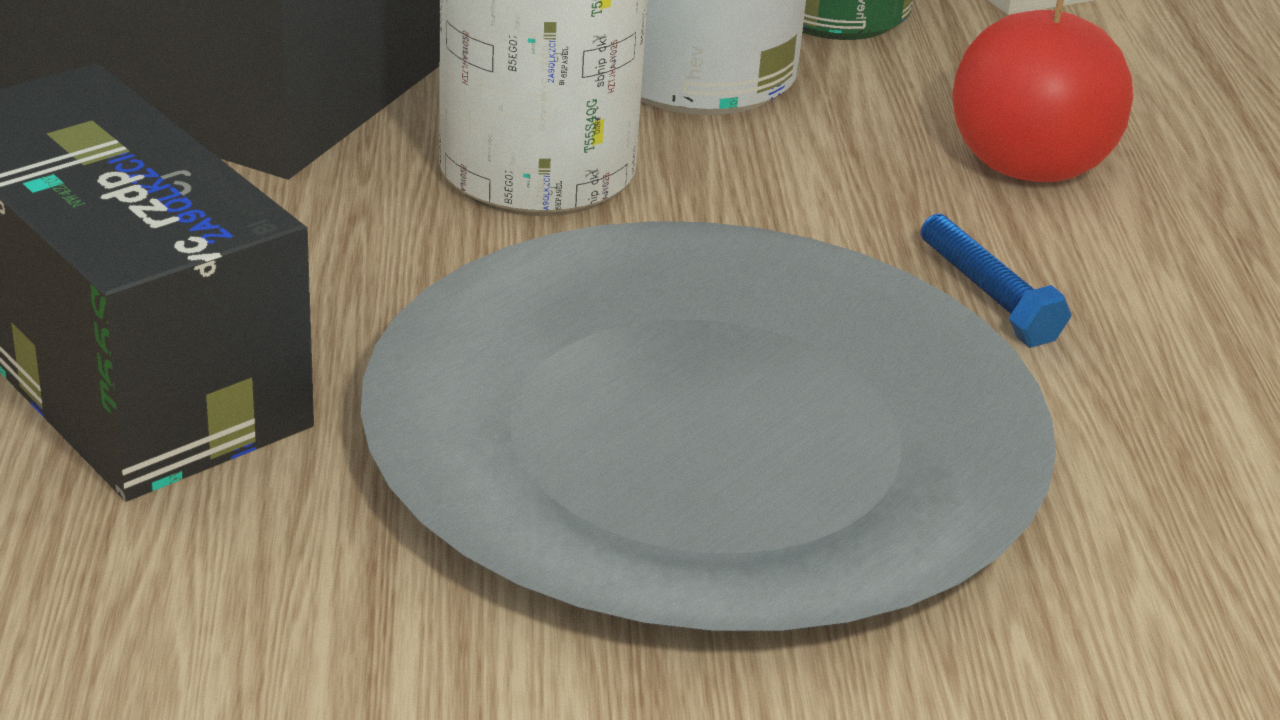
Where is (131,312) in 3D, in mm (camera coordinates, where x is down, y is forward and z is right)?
(-13, 580, -141)

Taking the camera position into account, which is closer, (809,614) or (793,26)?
(809,614)

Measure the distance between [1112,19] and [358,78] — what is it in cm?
35.0

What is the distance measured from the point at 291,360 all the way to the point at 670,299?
0.465 feet

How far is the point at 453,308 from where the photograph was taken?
2.247 ft

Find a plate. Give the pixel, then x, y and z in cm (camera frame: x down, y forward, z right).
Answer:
[708, 426], at (2.1, 65.5, 2.1)

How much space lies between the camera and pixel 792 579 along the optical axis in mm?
586

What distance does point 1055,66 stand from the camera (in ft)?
2.514

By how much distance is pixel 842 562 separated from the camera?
1.951ft

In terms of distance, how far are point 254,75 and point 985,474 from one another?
0.306m

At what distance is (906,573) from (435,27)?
14.09 inches

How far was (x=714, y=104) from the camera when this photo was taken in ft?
2.713

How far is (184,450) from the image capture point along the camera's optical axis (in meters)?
0.618

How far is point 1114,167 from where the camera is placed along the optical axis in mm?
821

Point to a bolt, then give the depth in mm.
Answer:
(1000, 283), 720 mm

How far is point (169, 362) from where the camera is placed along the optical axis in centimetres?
59.8

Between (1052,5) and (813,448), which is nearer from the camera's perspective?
(813,448)

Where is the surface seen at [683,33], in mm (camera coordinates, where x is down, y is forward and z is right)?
(-126, 810, 17)

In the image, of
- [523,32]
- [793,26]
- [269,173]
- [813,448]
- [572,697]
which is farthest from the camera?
[793,26]
